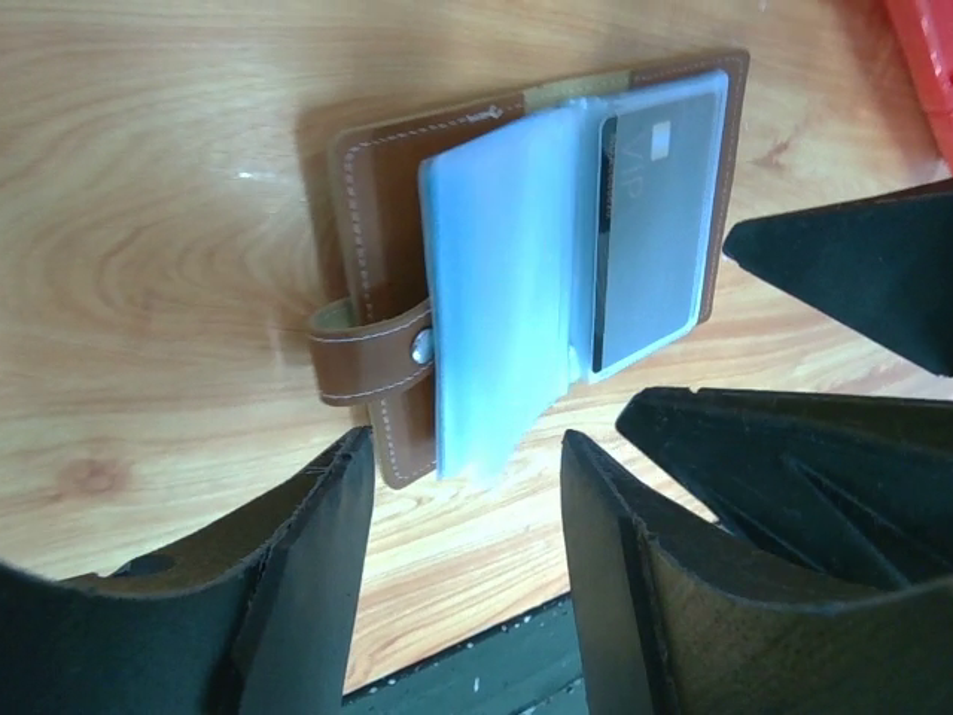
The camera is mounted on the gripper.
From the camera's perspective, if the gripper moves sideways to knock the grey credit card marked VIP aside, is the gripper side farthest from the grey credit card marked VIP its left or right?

left

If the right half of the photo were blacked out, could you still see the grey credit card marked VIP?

no

